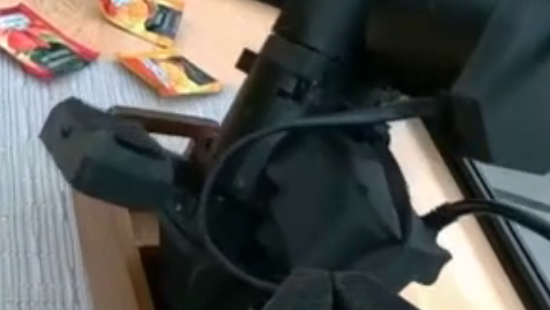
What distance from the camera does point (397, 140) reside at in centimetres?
60.4

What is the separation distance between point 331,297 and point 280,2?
2.137 feet

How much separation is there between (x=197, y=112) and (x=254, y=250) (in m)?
0.245

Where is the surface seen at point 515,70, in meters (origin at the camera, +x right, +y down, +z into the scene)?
(0.069, -0.024, 0.179)

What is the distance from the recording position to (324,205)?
22.4cm

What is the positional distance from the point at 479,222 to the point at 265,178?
368mm

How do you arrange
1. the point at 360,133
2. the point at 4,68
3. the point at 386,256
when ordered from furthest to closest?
the point at 4,68
the point at 360,133
the point at 386,256

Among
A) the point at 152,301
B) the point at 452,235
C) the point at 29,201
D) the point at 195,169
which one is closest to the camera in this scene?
the point at 195,169

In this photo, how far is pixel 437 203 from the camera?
0.550m

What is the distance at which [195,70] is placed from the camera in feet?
1.706

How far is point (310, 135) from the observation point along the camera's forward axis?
237mm

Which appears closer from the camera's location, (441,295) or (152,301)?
(152,301)

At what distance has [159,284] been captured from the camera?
0.304 metres

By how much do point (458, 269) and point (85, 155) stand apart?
35.8 centimetres

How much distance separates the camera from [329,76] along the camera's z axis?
0.243 meters

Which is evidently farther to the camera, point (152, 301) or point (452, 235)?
point (452, 235)

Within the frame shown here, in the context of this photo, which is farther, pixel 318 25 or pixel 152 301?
pixel 152 301

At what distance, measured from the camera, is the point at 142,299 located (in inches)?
12.20

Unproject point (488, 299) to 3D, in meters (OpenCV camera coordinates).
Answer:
(0.166, 0.112, 0.474)

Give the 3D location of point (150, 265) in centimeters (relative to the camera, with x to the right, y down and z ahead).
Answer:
(-6.7, 5.9, 32.7)

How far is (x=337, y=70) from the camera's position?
0.243 meters

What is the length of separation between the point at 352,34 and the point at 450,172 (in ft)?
1.296

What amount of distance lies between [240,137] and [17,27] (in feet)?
0.880
